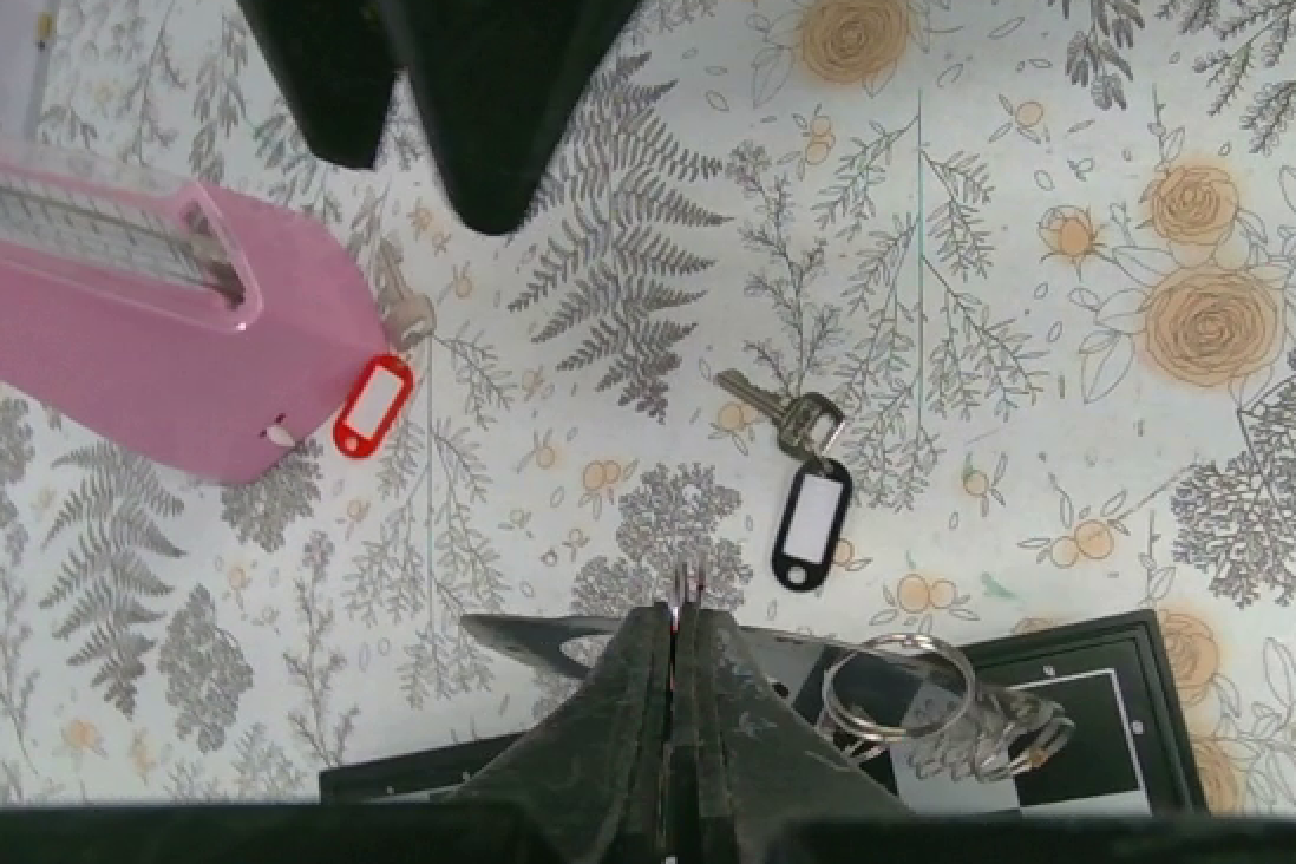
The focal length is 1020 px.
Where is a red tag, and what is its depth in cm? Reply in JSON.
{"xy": [374, 404], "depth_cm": 44.0}
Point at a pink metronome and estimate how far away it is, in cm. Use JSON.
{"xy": [53, 282], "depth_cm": 34.0}
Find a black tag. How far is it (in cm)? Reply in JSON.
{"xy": [810, 518], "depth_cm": 36.2}
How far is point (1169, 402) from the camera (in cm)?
32.5
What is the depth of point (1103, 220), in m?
0.34
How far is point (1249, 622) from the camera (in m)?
0.31
